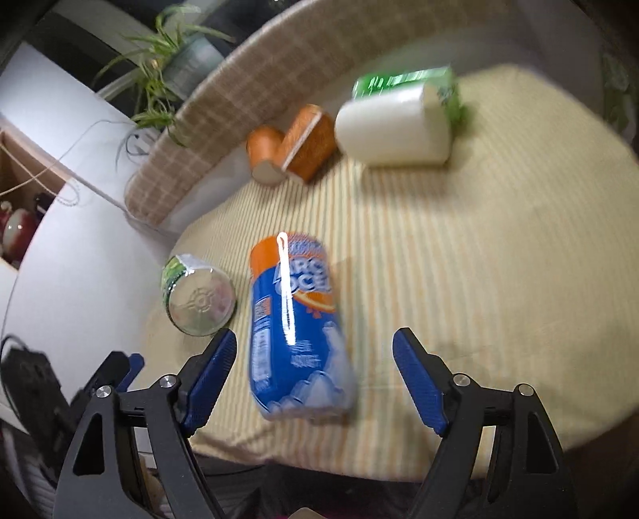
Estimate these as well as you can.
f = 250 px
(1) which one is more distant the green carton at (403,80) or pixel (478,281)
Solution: the green carton at (403,80)
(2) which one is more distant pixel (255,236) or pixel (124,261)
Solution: pixel (124,261)
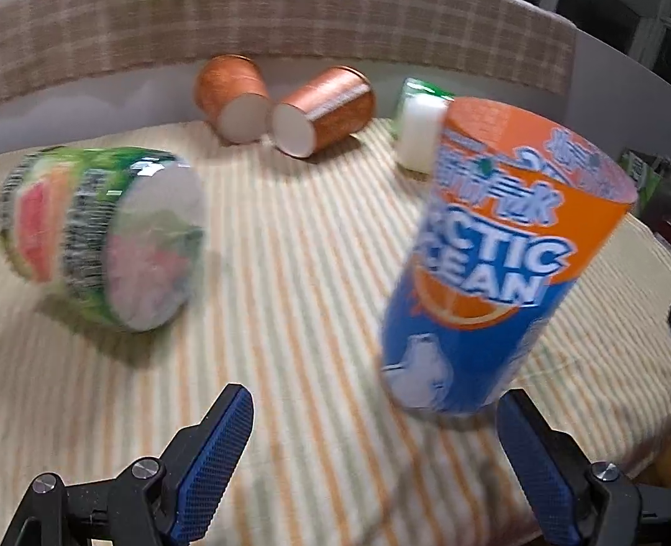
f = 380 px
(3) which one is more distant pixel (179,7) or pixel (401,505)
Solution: pixel (179,7)
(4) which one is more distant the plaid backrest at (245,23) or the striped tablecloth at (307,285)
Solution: the plaid backrest
